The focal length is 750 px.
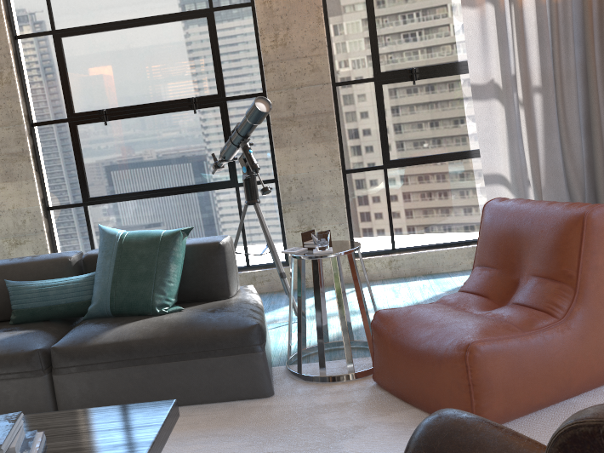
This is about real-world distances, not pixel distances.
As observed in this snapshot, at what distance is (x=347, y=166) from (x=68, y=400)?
108 inches

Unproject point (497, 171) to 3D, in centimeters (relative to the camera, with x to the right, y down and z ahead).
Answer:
(136, -38, 526)

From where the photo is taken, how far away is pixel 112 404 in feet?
11.6

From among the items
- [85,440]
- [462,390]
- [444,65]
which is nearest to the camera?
[85,440]

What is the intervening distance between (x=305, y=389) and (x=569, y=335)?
4.00 ft

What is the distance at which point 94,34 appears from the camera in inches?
214

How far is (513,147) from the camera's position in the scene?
5.14 m

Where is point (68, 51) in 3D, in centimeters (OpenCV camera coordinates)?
(-168, -126, 546)

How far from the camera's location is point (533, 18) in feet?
16.6

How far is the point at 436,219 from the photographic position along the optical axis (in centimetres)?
553

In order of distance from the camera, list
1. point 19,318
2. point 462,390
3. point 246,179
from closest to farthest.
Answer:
1. point 462,390
2. point 19,318
3. point 246,179

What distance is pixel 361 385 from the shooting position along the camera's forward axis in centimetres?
350

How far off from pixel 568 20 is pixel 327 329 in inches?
106

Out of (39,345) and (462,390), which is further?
(39,345)

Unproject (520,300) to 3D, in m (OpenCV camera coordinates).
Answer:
(0.93, 0.31, 3.22)

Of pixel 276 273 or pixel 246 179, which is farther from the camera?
pixel 276 273

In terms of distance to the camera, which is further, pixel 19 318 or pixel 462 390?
pixel 19 318

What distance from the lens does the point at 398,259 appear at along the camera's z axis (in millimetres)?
5520

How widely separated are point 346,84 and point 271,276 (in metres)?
1.49

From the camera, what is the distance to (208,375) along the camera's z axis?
137 inches

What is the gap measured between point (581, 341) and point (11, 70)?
4.30 metres

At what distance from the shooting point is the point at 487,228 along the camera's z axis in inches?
139

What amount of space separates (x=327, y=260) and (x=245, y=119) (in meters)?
1.36
